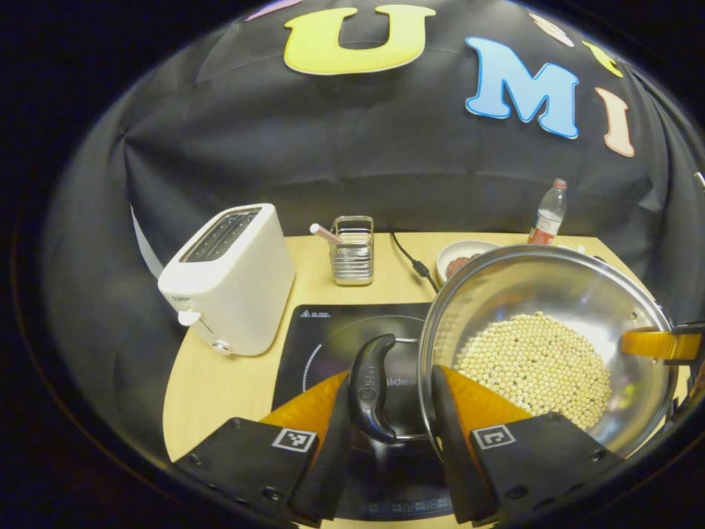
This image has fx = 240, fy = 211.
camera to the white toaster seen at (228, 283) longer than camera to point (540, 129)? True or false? False
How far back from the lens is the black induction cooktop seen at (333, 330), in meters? 0.299 m
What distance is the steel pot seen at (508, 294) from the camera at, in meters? 0.210 m
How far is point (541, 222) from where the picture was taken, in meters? 0.395 m
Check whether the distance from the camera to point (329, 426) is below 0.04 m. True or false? False
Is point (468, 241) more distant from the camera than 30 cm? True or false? True
